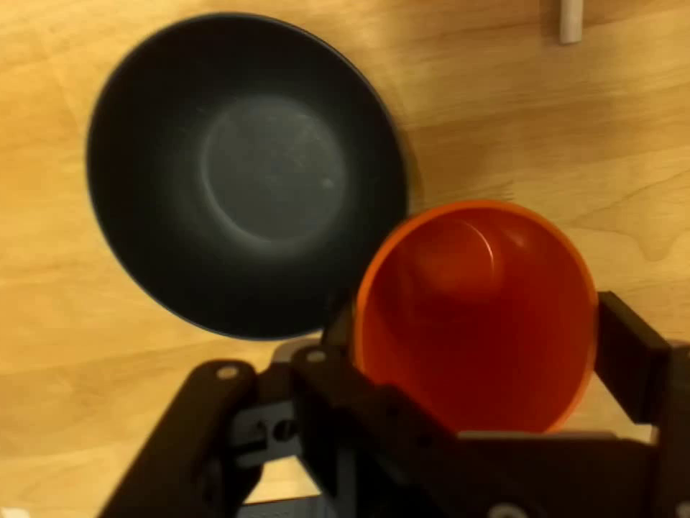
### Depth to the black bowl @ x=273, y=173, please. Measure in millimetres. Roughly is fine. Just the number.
338

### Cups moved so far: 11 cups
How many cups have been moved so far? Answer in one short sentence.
So far, 11 cups have been moved.

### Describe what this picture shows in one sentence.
A dark gripper holds an orange cup beside an empty black bowl on a light wooden surface.

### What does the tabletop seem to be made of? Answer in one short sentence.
The tabletop seems to be made of wood.

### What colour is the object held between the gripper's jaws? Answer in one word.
Orange

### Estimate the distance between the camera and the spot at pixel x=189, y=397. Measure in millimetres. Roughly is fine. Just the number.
105

